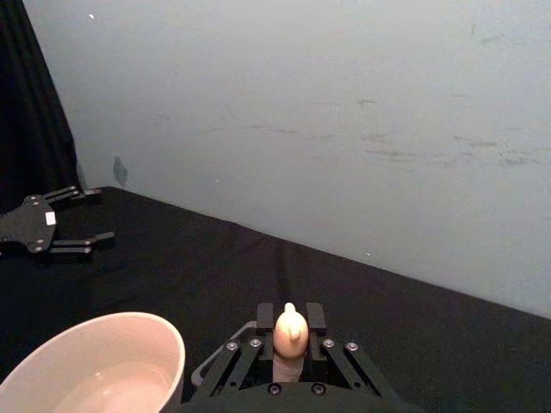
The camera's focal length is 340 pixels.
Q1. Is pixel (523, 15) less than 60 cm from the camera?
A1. yes

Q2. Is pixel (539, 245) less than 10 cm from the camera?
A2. no

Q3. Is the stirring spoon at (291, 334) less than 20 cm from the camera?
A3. yes

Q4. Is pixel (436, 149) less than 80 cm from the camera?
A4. yes

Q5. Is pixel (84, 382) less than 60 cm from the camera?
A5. yes

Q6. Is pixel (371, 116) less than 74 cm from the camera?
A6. yes

